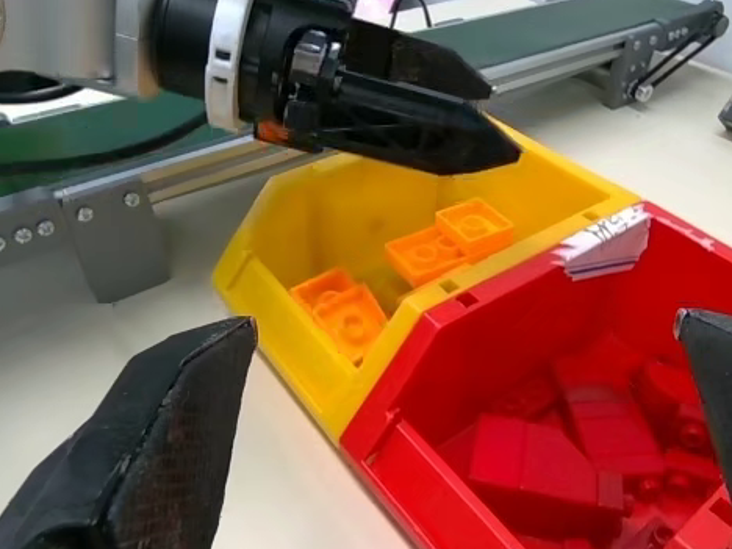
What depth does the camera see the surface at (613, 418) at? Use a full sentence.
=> The surface at (613, 418) is at a depth of 27.0 cm.
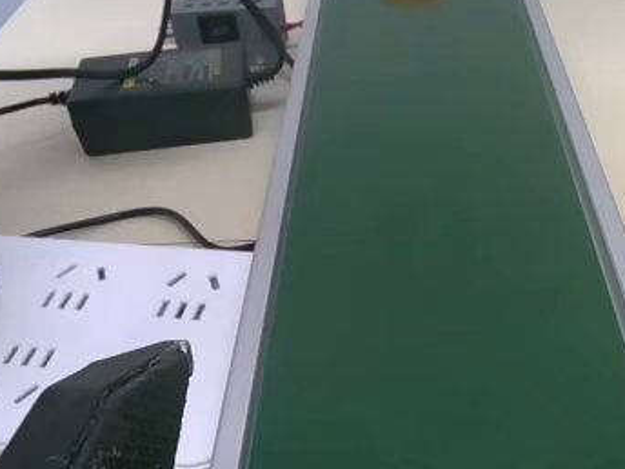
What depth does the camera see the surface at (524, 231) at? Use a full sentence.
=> The surface at (524, 231) is at a depth of 19.5 cm.
